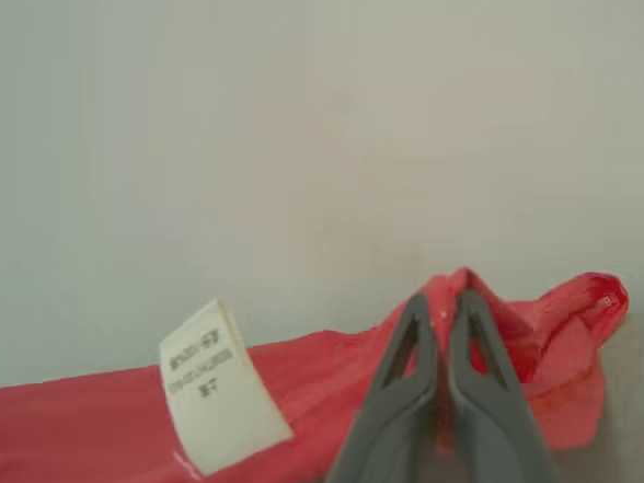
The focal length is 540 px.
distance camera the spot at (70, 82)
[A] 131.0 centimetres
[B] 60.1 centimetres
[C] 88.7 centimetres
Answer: B
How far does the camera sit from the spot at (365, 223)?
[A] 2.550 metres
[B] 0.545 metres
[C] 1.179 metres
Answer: B
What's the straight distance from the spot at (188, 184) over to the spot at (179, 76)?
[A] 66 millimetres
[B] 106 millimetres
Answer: B
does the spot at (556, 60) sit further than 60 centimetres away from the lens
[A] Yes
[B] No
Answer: B
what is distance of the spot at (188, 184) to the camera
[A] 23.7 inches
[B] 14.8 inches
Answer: A
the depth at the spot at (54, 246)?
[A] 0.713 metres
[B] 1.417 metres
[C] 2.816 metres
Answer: A
